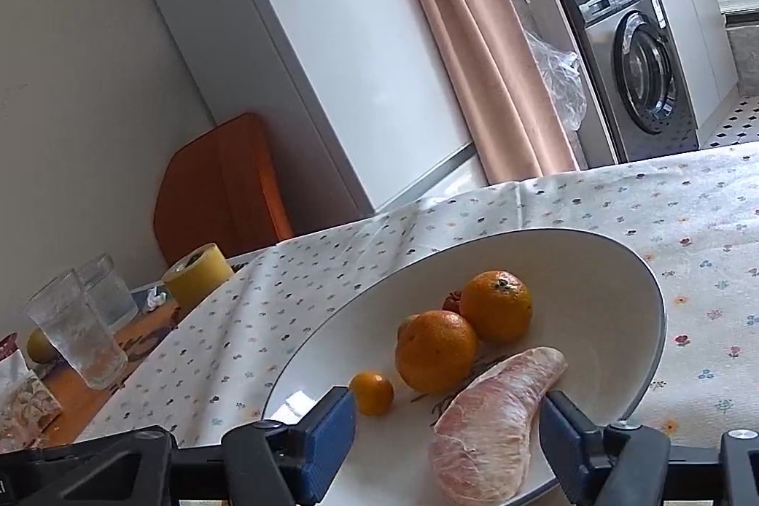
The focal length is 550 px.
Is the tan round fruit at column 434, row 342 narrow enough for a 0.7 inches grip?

No.

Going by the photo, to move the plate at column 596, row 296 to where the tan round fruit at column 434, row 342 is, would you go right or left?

Left.

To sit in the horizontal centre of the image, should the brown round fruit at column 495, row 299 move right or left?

Left.

